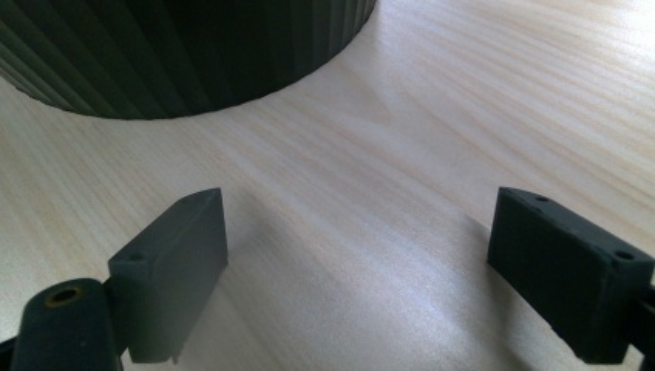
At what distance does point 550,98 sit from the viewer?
0.436 feet

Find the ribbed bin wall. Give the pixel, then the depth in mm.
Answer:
[192, 53], 105 mm

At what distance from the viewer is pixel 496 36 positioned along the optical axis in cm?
15.1

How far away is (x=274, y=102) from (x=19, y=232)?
96 mm

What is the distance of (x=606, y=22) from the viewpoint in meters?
0.155

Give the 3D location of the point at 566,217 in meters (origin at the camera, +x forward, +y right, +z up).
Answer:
(0.072, 0.052, -0.007)

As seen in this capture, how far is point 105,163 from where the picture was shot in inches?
4.75

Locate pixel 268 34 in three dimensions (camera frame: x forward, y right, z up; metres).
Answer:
(0.111, -0.020, 0.050)

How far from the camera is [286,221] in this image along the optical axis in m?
0.109

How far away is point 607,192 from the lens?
0.112 meters

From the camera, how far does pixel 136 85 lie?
112 millimetres

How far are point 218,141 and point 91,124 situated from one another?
0.169ft

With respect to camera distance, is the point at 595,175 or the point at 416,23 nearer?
the point at 595,175

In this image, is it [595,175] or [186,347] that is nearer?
[186,347]

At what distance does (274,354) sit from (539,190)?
99mm

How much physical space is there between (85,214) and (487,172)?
0.137 m

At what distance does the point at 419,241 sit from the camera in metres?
0.105

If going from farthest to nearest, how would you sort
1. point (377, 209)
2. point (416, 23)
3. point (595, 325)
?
1. point (416, 23)
2. point (377, 209)
3. point (595, 325)
